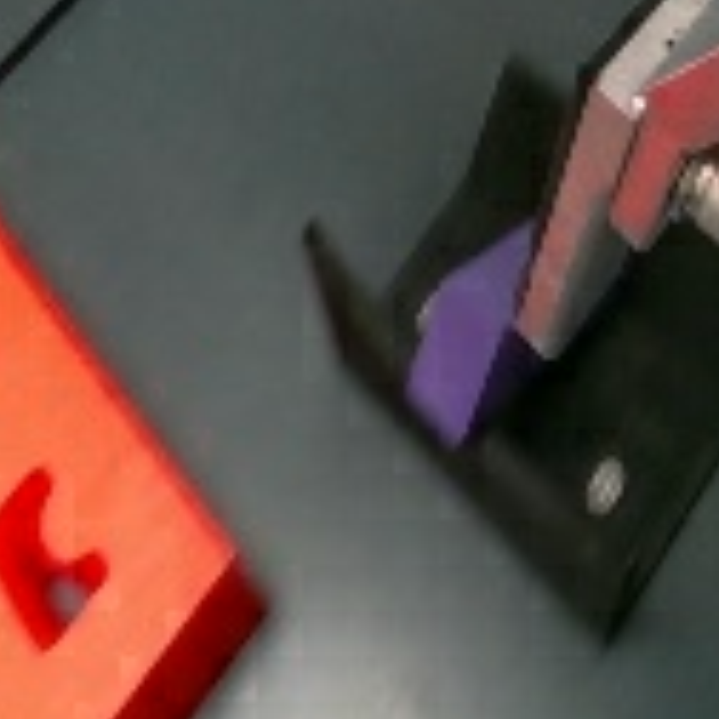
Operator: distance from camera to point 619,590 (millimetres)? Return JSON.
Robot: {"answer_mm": 252}
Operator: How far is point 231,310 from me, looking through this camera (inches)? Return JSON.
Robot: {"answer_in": 14.2}
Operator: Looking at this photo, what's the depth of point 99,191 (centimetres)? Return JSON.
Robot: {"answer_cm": 39.0}
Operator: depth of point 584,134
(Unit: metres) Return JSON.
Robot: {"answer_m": 0.109}
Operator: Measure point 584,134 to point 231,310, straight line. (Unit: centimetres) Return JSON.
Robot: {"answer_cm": 26.4}
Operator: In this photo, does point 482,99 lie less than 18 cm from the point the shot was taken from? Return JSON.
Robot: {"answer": false}
